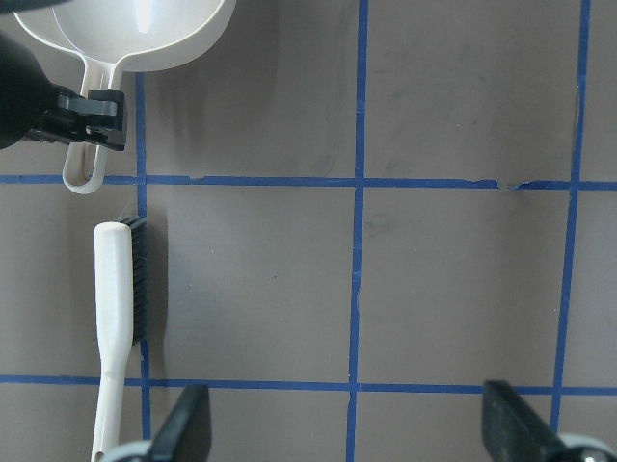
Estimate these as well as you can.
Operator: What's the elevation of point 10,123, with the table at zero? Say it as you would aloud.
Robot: Nine inches
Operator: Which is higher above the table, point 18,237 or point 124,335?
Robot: Point 124,335
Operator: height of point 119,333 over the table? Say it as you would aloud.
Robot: Two inches
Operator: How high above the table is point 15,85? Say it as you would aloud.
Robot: Nine inches
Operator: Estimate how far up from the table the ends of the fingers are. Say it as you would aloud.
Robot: Fourteen inches
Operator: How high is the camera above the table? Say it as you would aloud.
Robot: Twenty inches
